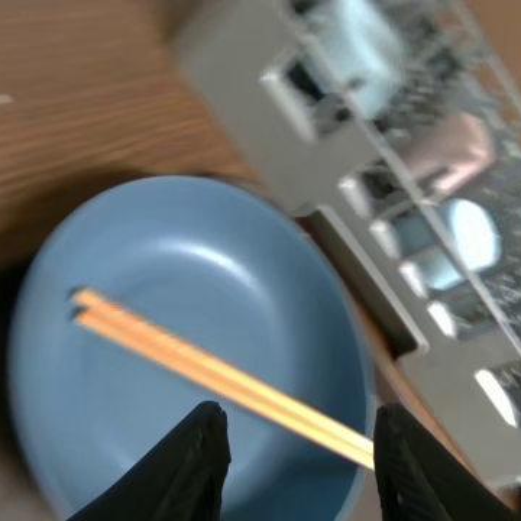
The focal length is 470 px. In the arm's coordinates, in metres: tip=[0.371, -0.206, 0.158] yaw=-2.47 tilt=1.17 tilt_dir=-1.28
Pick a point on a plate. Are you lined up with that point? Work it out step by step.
Plate: pixel (177, 245)
Going straight down, the gripper lands at: (62, 488)
Error right in the picture ≈ 0.033 m
Error up in the picture ≈ 0.137 m
Picture right, in the arm's axes = (cos(yaw), sin(yaw)) = (cos(-2.47), sin(-2.47)) = (-0.783, -0.622)
Picture up, in the arm's axes = (-sin(yaw), cos(yaw)) = (0.622, -0.783)
Move = error right * picture right + error up * picture up = 0.033 * (-0.783, -0.622) + 0.137 * (0.622, -0.783) = (0.059, -0.128) m
New position = tip + move = (0.371, -0.206) + (0.059, -0.128) = (0.430, -0.334) m
Length of the move = sqrt(0.059^2 + (-0.128)^2) = 0.141 m
Lined up (within 0.02 m)? 0.141 >= 0.02, so no
